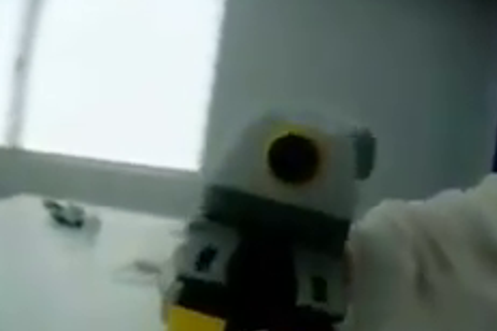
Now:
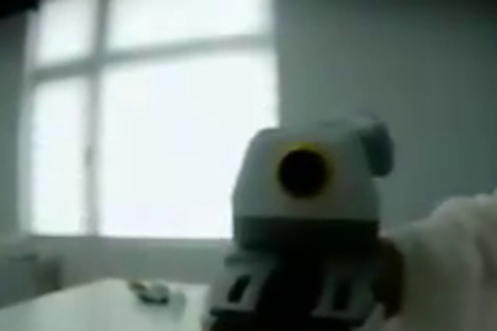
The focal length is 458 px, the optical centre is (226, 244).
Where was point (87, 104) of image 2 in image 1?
[26, 13]
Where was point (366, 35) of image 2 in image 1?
out of view
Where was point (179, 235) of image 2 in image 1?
[99, 156]
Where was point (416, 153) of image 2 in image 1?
[352, 109]
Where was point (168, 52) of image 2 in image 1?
out of view
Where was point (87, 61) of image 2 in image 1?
out of view
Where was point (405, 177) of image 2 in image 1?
hidden
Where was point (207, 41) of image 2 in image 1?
out of view
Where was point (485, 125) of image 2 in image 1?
[426, 95]
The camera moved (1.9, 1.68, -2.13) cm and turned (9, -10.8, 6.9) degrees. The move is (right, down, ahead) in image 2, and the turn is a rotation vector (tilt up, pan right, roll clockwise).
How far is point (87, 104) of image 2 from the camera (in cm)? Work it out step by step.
Match in image 1: (26, 13)
Lens distortion: too large to triangulate
Estimated depth: about 273.3 cm
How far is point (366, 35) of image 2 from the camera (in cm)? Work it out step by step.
Match in image 1: out of view, so can't triangulate
Estimated depth: about 230.8 cm
